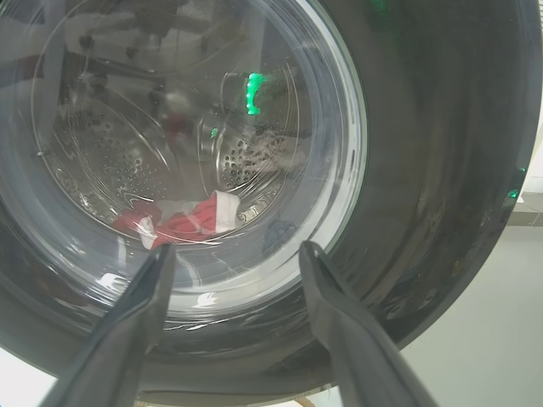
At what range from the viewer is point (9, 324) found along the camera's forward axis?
262 millimetres

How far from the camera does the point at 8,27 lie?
0.228 m

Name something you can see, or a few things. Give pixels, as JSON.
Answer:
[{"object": "washing machine door", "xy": [437, 136]}]

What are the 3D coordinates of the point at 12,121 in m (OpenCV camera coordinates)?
(-0.233, -0.075, 0.260)

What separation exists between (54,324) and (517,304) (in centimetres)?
119.1

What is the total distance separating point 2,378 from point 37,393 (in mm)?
47

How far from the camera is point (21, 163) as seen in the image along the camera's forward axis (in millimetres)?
273

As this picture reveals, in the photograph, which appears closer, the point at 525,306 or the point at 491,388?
the point at 491,388

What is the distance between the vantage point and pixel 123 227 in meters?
0.364

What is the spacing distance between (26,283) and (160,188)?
17.2 centimetres

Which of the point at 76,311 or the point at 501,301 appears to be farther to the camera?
the point at 501,301

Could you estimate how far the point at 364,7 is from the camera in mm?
251

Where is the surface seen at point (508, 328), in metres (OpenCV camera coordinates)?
(0.629, 0.333, 0.863)

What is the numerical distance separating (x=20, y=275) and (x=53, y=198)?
0.085 metres

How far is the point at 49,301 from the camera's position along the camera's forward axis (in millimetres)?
282

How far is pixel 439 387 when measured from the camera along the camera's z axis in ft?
2.123

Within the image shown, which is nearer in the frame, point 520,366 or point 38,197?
point 38,197

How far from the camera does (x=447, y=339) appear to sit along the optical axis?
79.4 cm
